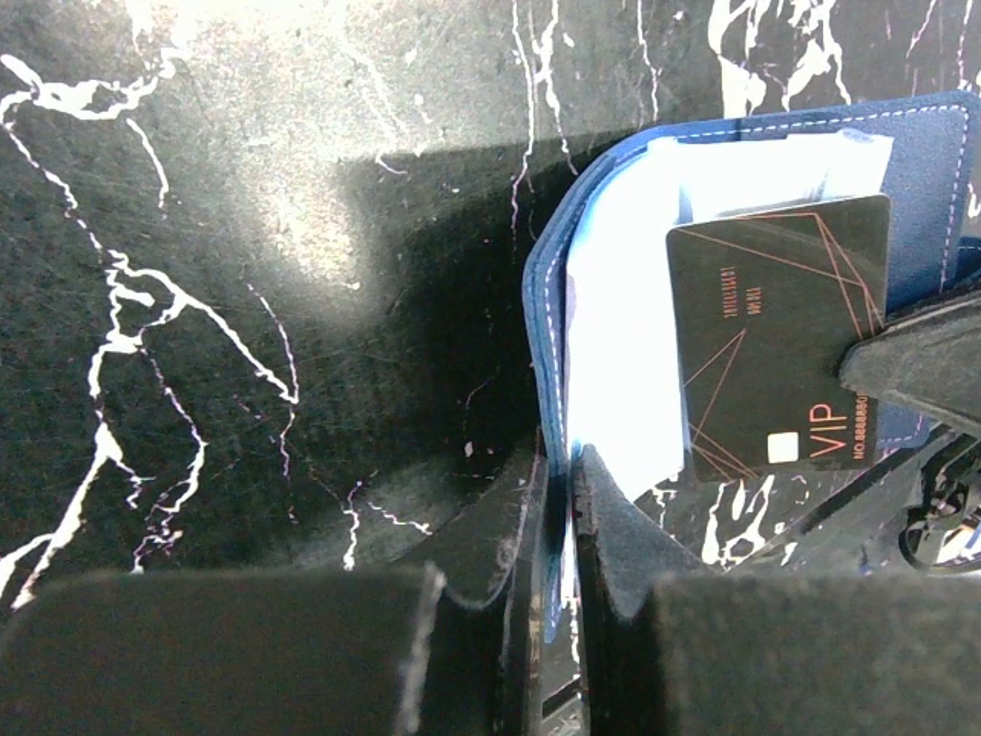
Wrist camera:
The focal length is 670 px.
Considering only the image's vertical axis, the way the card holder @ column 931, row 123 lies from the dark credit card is up.
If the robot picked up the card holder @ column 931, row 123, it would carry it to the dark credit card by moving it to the left in the frame.
